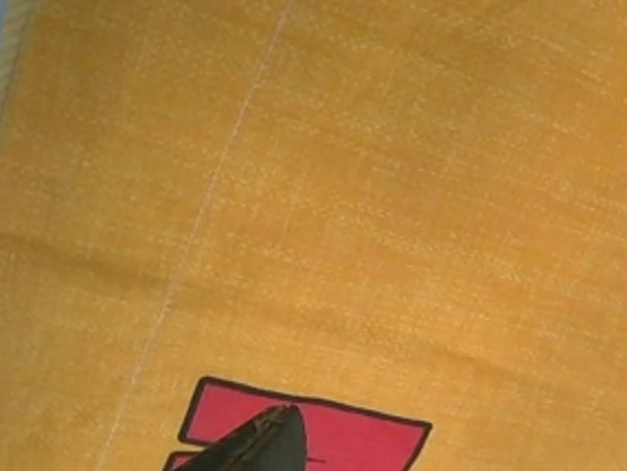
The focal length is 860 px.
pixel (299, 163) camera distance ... 22.1 cm.
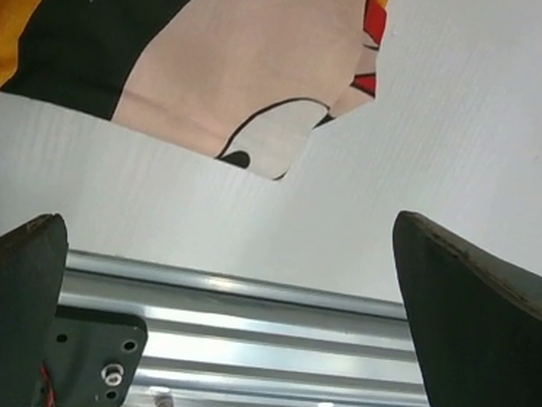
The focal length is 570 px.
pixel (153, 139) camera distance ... 29.3 cm.
